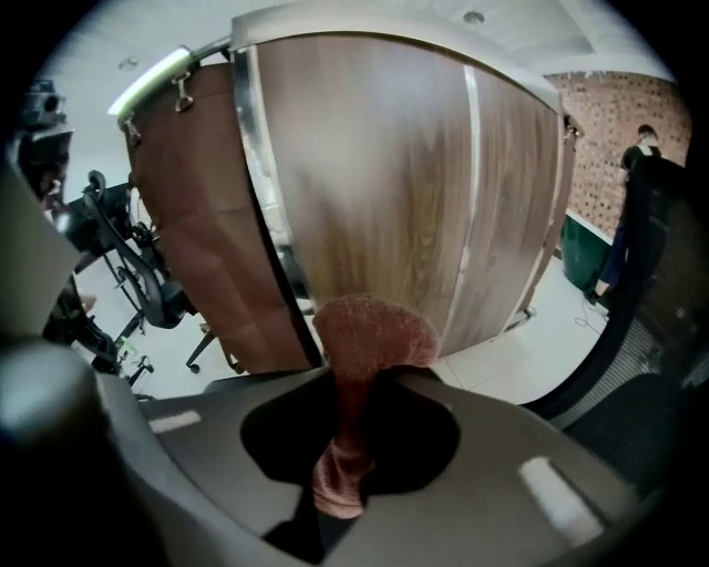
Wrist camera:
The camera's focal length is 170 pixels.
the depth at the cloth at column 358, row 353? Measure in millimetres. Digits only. 90
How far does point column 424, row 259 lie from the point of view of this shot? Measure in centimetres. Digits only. 33.1
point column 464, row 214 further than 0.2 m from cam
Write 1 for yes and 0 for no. 1
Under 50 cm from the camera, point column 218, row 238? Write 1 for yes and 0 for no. 1
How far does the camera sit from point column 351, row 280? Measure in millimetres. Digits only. 327
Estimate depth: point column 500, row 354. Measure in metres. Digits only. 0.705
